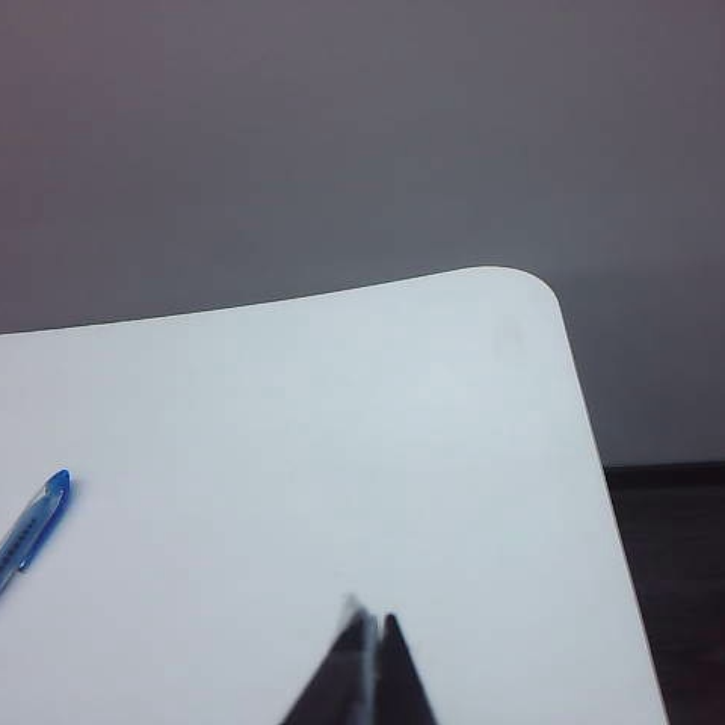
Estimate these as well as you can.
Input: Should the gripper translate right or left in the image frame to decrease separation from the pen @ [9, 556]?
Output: left
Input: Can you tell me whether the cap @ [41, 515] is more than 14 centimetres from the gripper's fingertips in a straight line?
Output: yes
